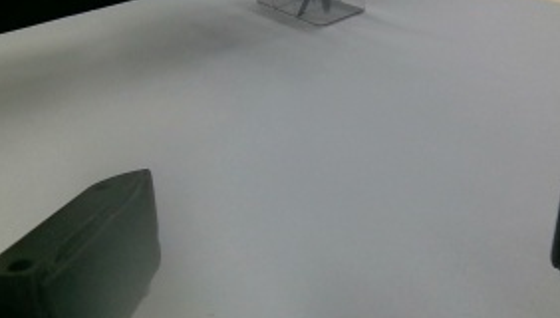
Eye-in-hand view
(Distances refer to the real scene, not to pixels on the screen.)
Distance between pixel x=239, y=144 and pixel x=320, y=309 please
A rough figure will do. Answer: Around 0.13 metres, point to point.
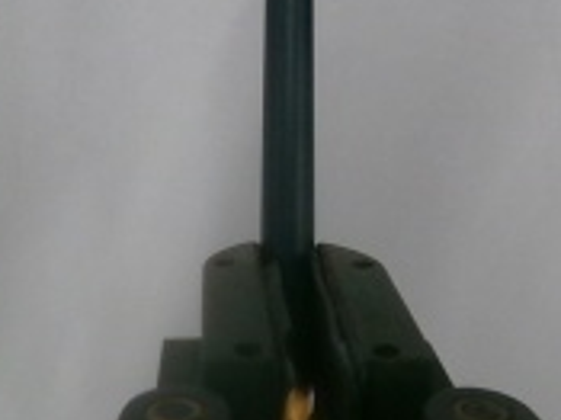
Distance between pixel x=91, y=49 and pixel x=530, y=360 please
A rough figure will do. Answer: Around 0.14 metres, point to point.
